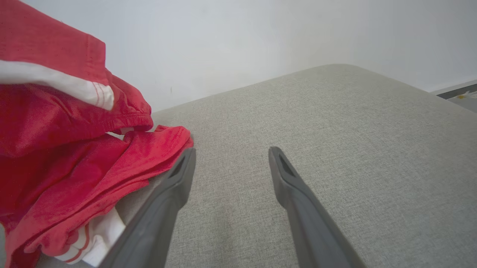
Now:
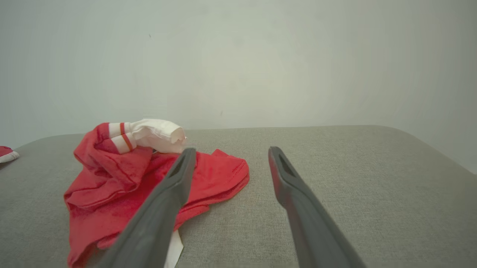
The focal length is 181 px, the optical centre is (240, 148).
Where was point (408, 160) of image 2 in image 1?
[351, 88]
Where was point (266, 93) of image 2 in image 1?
[211, 59]
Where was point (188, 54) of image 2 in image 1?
[114, 35]
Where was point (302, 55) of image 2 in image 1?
[236, 8]
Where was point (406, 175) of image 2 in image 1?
[349, 101]
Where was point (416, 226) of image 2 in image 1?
[358, 144]
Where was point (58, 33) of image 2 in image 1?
out of view
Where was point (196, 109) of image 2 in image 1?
[143, 94]
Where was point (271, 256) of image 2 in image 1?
[215, 210]
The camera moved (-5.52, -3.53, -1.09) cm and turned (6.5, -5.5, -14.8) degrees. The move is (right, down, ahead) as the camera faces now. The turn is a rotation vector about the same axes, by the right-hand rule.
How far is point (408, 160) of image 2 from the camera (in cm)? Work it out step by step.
Same point in image 1: (351, 88)
Lens distortion: too large to triangulate
Depth ≈ 29.7 cm
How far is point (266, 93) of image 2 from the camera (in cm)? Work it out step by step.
Same point in image 1: (211, 59)
Lens distortion: small
With the camera's turn undone = (211, 59) rotated by (-6.5, 5.5, 14.8) degrees = (249, 81)
Shift in x = 249 - 266 = -17 px
Pixels from centre = 249 - 240 = 9 px
Depth = (focal length × move right - pixels from centre × move ahead) / shift = (181 × (-5.52) - 9 × (-1.09)) / (-17) = (-999.12 - (-9.81)) / (-17) = -989.31 / (-17) = 58.2 cm
